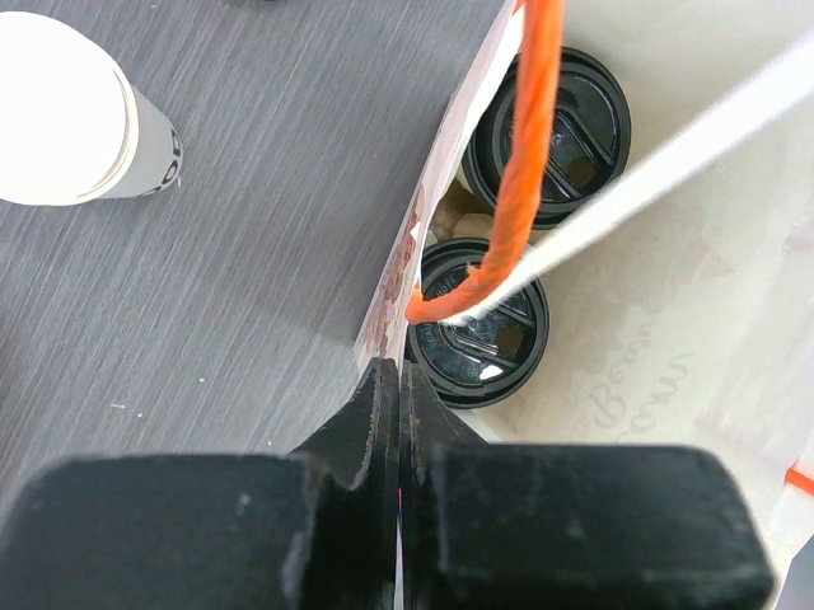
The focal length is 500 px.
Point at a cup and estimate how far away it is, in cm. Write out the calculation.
Pixel: (85, 139)
Edges: (91, 42), (91, 198)
Apparent span = 198 - 42 = 156 px
Actual span: about 7.4 cm
Distance = focal length * actual span / apparent span = 500 * 7.4 / 156 = 23.7 cm
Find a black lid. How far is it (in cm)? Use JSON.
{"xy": [476, 362], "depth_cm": 25.1}
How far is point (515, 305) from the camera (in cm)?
25.2
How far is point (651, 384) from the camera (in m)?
0.241
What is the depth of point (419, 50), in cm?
36.9
